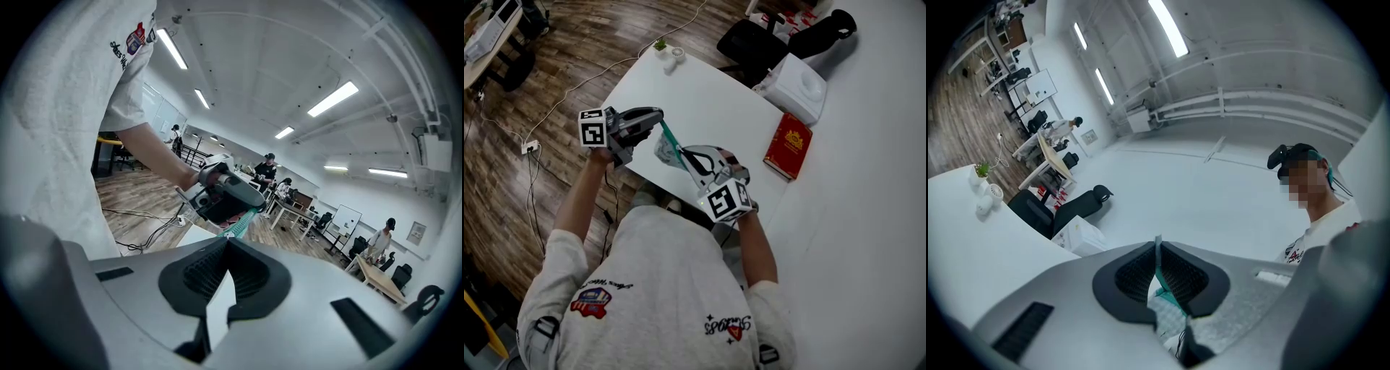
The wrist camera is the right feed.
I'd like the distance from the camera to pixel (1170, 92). 215.5 cm
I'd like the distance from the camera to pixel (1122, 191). 130.8 cm
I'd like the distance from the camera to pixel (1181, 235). 68.7 cm
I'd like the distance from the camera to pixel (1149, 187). 118.2 cm
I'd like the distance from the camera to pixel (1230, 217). 64.1 cm
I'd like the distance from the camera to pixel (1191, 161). 127.1 cm
